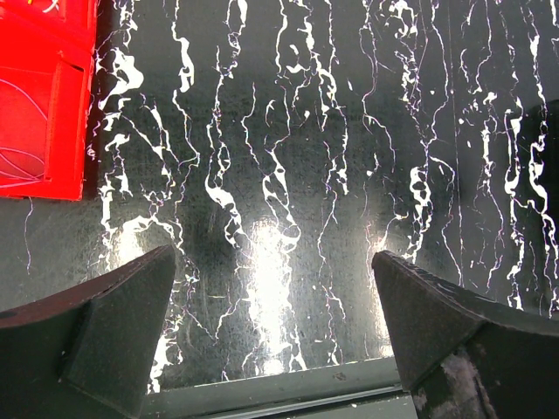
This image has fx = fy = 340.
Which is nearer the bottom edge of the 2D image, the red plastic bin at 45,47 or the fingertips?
the fingertips
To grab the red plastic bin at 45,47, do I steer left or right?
left
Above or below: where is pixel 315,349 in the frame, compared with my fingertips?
below
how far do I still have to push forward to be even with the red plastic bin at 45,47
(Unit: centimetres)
17.1
